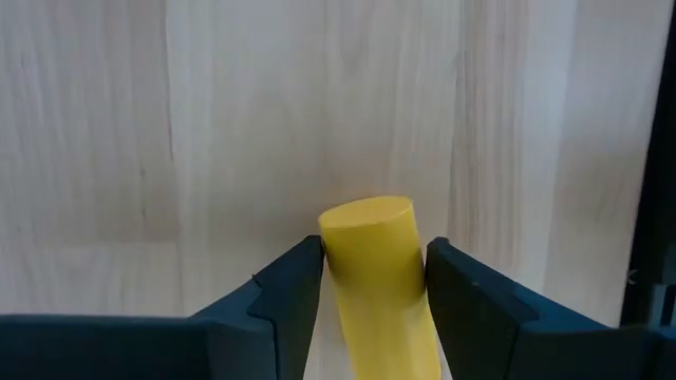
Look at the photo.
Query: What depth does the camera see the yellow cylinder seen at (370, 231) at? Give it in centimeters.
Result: 9.3
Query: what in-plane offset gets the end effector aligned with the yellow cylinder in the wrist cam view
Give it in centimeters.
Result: 0.2 left; 1.4 up
